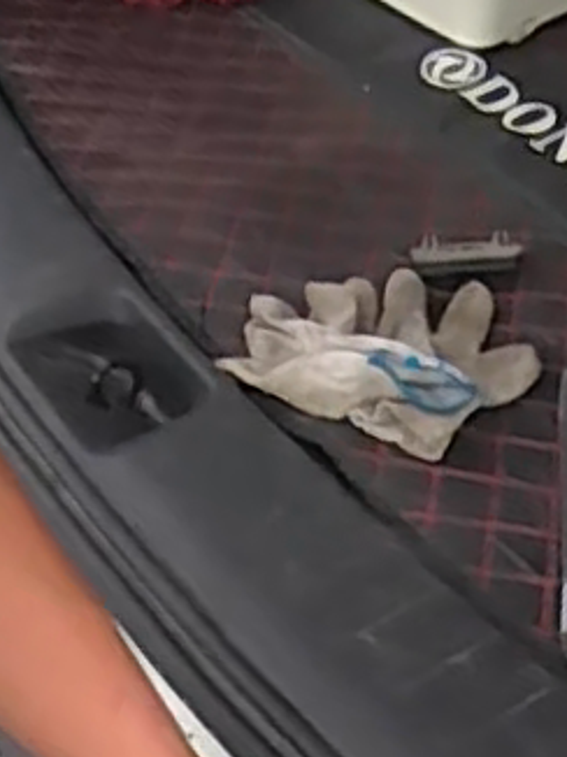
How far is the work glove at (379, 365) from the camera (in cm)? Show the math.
Edges: (253, 295), (517, 399)
Actual size: about 18.2 cm
Size in pixels = sqrt((517 - 253)^2 + (399 - 295)^2) = 284 px
Focal length: about 1360 px
Depth = focal length * actual size / size in pixels = 1360 * 18.2 / 284 = 87.2 cm
